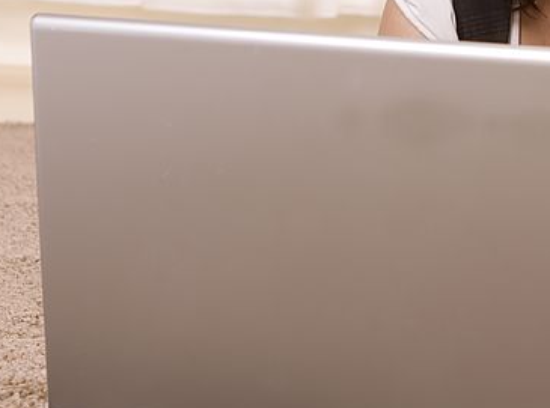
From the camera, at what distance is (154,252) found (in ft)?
2.77

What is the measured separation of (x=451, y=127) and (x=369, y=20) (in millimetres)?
2197

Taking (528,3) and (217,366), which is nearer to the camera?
(217,366)

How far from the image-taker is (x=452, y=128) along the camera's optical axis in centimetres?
74

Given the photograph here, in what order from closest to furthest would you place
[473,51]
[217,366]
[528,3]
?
1. [473,51]
2. [217,366]
3. [528,3]

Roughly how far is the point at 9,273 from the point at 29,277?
3cm

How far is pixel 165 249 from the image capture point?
2.76ft

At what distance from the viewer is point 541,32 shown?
1289 mm

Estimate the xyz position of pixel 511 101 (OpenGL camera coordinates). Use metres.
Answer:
(0.12, 0.05, -0.72)

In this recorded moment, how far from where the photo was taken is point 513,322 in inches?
30.2

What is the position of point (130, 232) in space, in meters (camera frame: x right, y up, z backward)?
(-0.08, -0.02, -0.85)

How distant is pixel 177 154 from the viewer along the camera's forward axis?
32.0 inches

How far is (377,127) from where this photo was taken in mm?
757

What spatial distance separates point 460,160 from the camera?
0.75 m

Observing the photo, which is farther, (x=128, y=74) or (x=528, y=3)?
(x=528, y=3)

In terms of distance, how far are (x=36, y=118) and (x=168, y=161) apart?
0.29 ft

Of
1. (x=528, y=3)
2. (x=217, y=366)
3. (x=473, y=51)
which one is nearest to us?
(x=473, y=51)

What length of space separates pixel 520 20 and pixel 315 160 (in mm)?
563

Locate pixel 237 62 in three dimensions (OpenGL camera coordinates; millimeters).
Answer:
(-20, 74, -782)

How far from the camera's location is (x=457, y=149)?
2.44ft

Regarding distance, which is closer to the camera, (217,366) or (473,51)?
(473,51)

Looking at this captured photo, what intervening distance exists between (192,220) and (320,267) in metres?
0.08

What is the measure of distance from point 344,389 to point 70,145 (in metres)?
0.21
